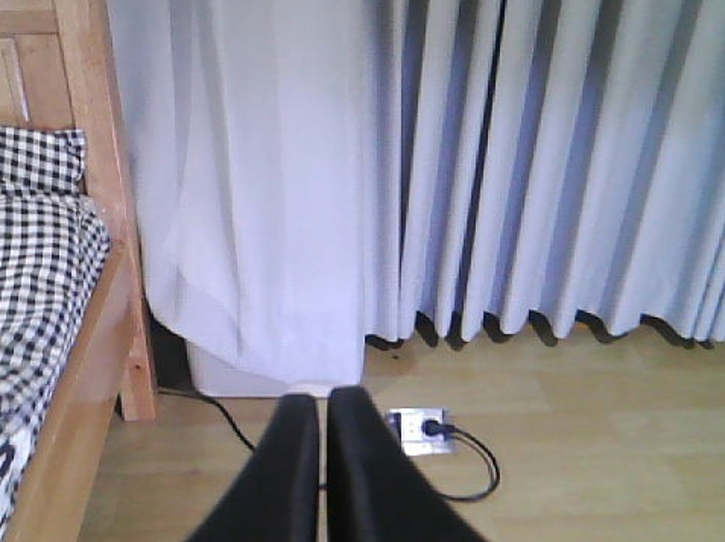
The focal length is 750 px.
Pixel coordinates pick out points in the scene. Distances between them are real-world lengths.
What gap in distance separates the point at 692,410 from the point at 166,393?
104.9 cm

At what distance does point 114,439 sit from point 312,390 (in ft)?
1.257

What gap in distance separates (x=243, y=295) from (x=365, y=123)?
372 mm

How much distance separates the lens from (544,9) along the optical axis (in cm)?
138.0

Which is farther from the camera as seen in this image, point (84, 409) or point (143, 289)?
point (143, 289)

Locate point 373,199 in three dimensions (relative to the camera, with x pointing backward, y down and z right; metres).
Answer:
(-1.445, -0.137, 0.021)

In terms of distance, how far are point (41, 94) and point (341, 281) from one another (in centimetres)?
59.5

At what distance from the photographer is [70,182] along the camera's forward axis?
44.63 inches

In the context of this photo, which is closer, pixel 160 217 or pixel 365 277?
pixel 160 217

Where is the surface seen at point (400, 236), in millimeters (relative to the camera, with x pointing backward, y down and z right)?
(-1535, -71, 78)

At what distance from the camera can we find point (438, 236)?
1.583 meters

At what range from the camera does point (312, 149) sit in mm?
1288

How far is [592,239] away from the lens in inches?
62.19

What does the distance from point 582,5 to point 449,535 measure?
1391 millimetres

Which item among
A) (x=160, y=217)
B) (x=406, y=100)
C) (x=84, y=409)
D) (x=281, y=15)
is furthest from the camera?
(x=406, y=100)

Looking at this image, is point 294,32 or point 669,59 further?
point 669,59

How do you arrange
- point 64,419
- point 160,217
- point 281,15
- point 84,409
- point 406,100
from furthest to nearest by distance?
point 406,100 → point 160,217 → point 281,15 → point 84,409 → point 64,419

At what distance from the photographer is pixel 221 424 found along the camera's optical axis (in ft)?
4.739

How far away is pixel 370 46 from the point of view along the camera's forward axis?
1302mm

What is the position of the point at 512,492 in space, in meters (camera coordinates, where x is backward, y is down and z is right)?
(-1.346, 0.387, 0.261)

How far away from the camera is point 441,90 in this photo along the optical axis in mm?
1377

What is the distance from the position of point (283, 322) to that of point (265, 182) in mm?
271

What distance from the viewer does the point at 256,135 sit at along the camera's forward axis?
1.245m
